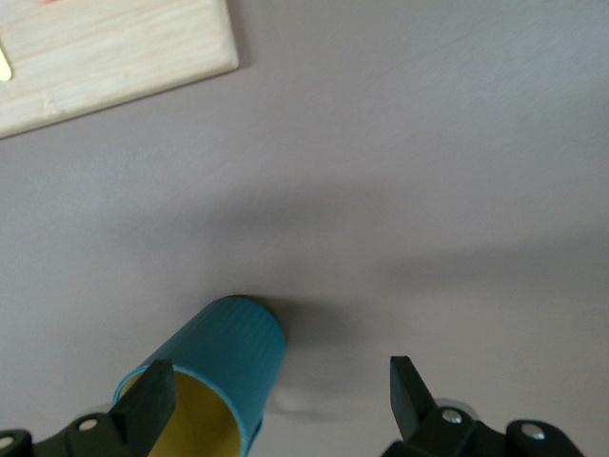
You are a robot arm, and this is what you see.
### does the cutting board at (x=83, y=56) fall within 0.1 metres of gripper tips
no

